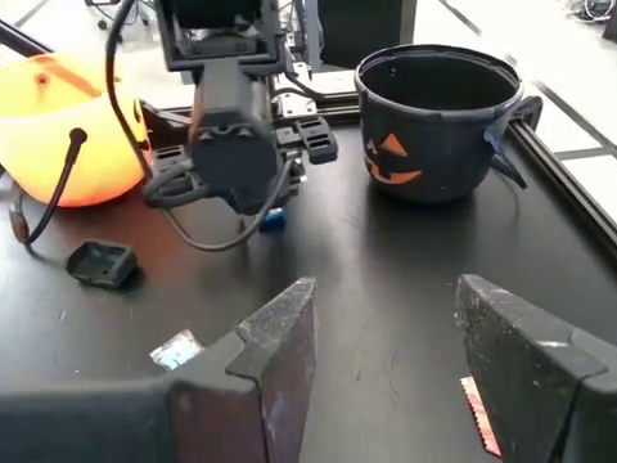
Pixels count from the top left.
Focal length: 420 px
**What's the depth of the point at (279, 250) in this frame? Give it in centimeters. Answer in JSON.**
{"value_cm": 45.6}

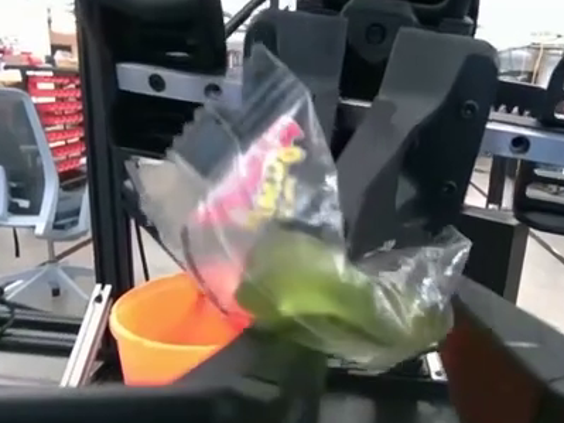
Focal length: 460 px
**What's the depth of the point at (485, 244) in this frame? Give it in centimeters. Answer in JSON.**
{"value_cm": 237.2}

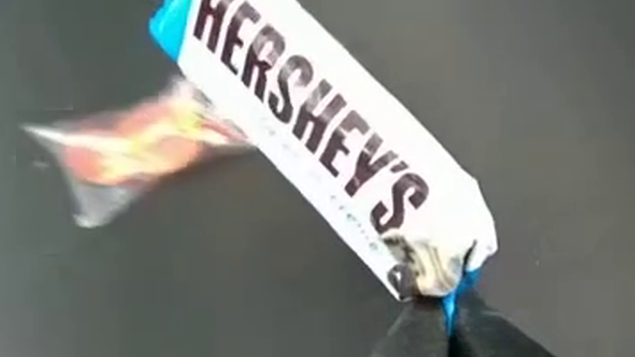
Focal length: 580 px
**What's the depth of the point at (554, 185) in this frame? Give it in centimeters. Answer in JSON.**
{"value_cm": 18.5}

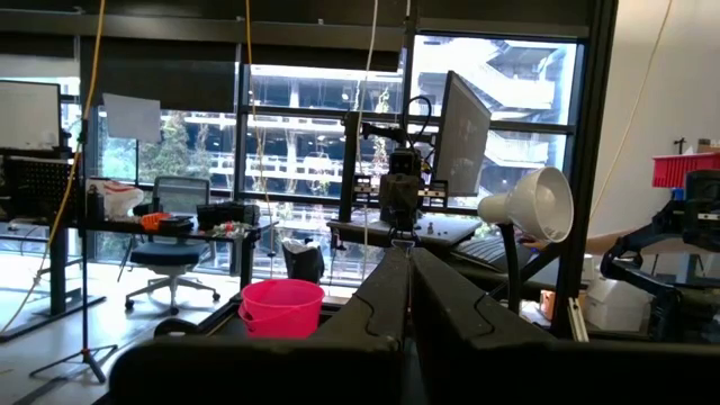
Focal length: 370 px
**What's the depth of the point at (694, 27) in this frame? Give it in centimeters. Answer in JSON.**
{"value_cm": 271.8}

